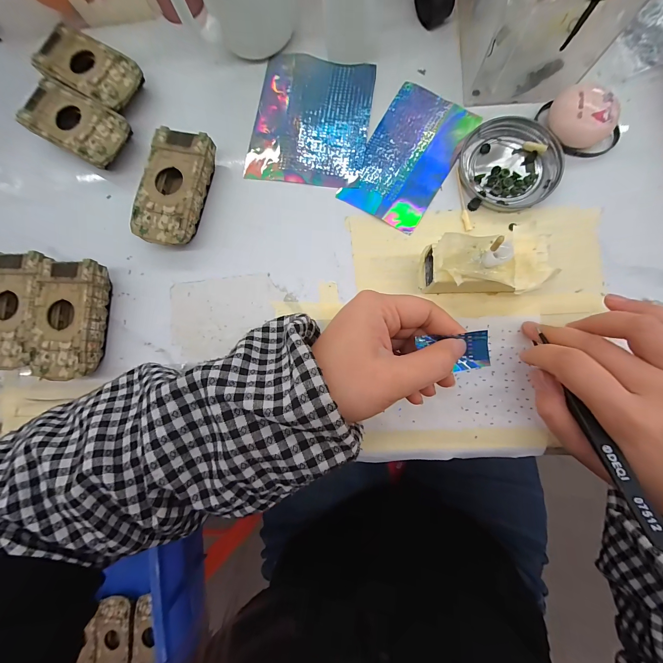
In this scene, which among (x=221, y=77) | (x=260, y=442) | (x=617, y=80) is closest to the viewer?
(x=260, y=442)

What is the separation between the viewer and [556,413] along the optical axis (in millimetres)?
181

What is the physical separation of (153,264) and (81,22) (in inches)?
10.61

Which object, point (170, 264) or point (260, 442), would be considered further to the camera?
point (170, 264)

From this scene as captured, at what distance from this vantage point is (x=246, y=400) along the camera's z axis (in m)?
0.143

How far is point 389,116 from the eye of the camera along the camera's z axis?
253mm

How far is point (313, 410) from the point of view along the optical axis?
0.454ft

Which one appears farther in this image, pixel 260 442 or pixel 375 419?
pixel 375 419

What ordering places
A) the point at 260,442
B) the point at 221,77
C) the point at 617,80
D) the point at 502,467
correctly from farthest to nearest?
the point at 502,467 → the point at 221,77 → the point at 617,80 → the point at 260,442

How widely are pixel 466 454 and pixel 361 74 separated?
34.3cm

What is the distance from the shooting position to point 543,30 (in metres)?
0.204

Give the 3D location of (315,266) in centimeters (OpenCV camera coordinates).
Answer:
(-1.4, -5.6, 24.2)

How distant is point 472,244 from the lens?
20.2cm

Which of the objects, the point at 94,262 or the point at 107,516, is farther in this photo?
the point at 94,262

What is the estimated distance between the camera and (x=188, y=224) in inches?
9.25

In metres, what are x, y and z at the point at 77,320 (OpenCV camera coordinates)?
(-0.204, -0.009, 0.227)

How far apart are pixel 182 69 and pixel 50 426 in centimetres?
34.8

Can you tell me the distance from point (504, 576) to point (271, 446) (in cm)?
38.4

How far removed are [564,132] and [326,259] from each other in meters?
0.215

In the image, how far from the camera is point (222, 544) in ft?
2.206

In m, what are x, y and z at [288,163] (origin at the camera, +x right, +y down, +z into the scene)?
(-0.038, -0.151, 0.254)

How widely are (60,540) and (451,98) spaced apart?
1.408 feet

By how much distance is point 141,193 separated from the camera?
23.5cm
